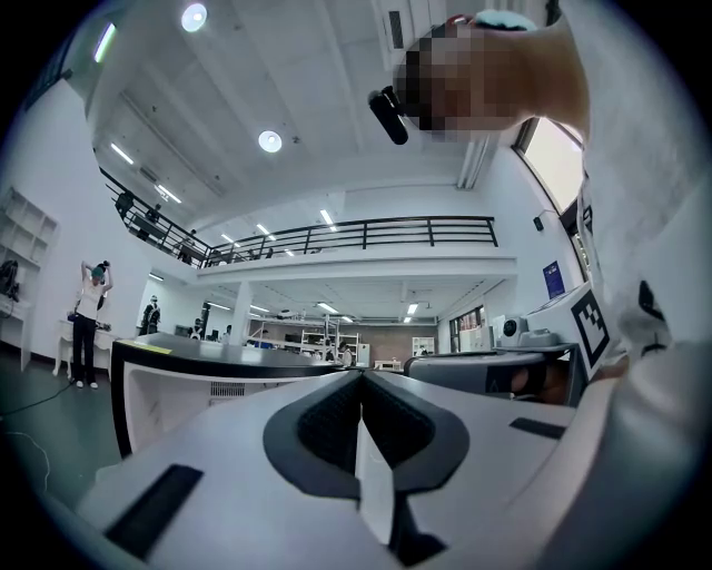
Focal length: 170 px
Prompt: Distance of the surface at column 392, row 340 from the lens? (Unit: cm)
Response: 563.3cm

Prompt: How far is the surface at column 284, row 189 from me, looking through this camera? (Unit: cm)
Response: 380.6cm

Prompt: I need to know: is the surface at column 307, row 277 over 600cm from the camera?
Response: no

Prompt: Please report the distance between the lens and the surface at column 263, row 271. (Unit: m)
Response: 3.098m

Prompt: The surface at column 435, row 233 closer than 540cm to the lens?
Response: yes

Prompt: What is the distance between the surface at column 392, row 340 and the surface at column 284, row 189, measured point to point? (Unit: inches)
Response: 222.8in

